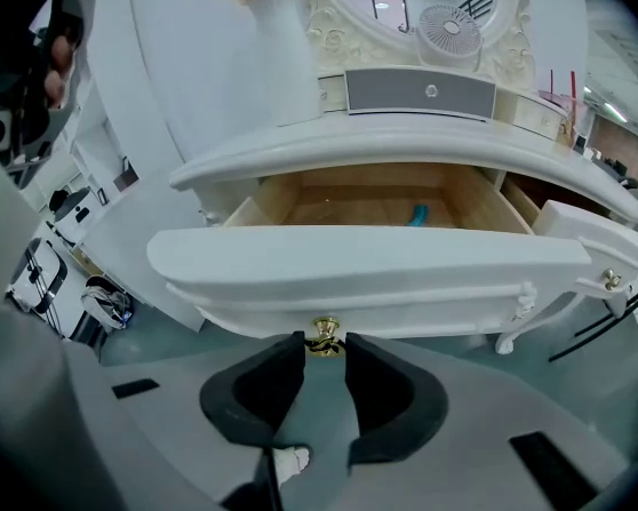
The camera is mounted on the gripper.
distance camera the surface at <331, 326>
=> 11.1cm
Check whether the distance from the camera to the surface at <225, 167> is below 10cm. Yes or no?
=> No
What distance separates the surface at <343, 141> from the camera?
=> 13.6cm
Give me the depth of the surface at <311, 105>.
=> 22.7cm
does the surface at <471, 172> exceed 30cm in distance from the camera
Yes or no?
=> No
